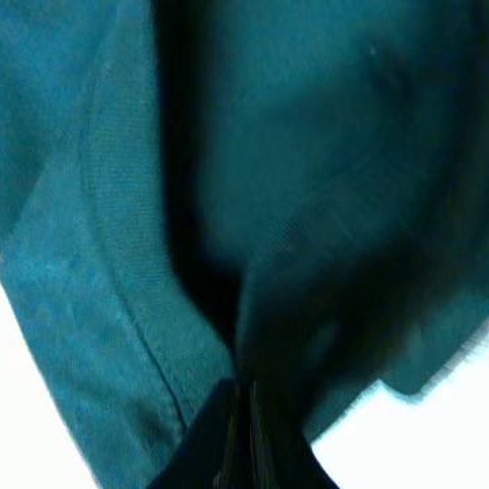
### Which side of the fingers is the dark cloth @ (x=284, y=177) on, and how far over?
1.5 centimeters right

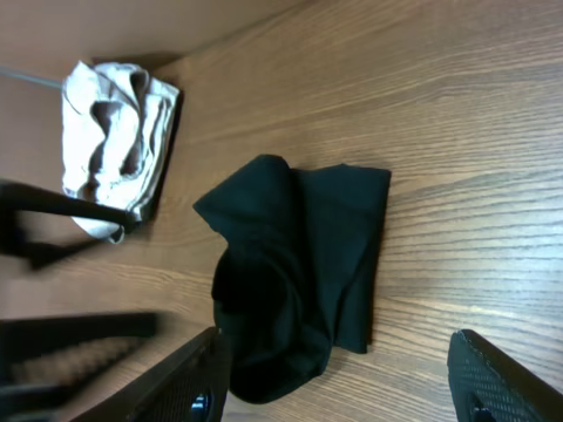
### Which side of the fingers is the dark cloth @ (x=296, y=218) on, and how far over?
4.5 centimeters left

